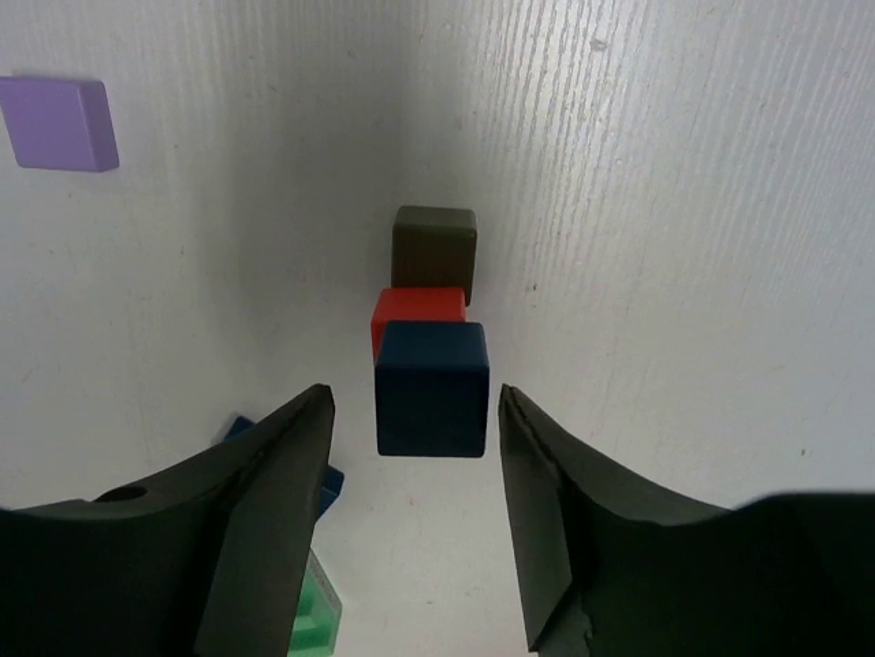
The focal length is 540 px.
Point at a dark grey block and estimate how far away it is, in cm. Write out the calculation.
Location: (435, 247)
Edges: (392, 251), (475, 258)
Span in the image = sqrt((475 - 392)**2 + (258 - 251)**2) = 83 px
Real span ~ 2.9 cm
Depth = focal length * real span / span in the image = 540 * 2.9 / 83 = 18.9 cm
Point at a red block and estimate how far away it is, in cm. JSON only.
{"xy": [417, 304], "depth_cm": 17.6}
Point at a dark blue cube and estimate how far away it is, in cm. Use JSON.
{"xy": [434, 386], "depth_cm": 13.9}
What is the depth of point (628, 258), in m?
0.213
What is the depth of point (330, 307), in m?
0.227
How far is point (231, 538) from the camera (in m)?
0.080
